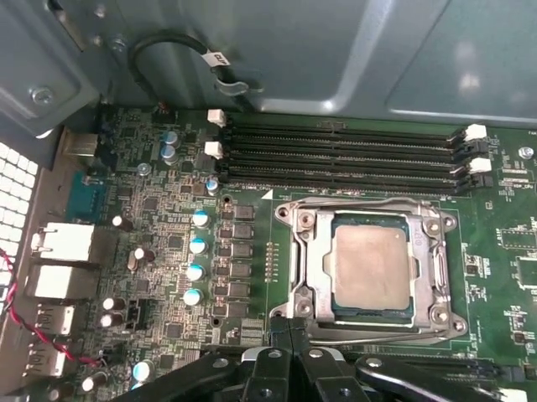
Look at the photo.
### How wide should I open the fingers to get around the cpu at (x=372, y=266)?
4 cm

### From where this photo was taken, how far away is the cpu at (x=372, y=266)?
17 cm

